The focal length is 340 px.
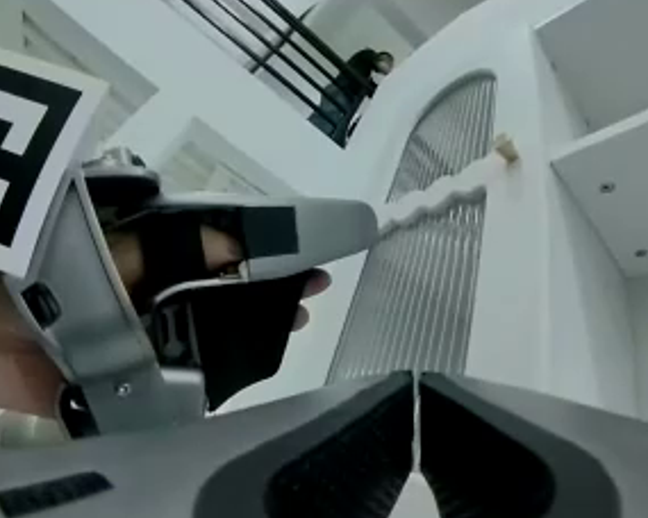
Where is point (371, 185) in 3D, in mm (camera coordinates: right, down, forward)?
(72, -114, 522)

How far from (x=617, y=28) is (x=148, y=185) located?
59.5 centimetres

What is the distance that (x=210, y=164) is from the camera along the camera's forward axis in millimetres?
2119

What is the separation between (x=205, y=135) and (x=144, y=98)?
375mm

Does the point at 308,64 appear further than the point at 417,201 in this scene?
Yes

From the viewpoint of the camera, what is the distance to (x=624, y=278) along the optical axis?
32.4cm

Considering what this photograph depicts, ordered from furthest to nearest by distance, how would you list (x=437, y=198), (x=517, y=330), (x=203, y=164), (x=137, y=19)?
(x=203, y=164), (x=137, y=19), (x=437, y=198), (x=517, y=330)

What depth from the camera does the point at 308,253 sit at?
0.144 m

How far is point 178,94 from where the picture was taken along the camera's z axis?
1561 mm

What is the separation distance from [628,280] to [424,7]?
13.966 ft

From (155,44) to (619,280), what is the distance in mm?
2033

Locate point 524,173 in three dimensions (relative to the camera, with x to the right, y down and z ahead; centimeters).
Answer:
(17.0, -7.2, 25.5)

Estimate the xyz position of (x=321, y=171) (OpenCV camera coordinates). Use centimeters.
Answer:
(-2.3, -48.9, 191.5)

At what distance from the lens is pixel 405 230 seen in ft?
1.258

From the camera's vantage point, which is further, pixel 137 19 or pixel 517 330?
pixel 137 19

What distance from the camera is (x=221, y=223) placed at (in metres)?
0.132

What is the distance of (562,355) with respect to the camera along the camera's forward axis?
0.181 m

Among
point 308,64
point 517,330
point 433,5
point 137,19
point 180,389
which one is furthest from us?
point 433,5

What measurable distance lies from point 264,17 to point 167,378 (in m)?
2.932

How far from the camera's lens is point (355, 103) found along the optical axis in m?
2.496

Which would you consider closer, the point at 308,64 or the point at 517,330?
the point at 517,330

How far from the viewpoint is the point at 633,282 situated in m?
0.320

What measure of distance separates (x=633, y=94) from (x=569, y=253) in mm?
428
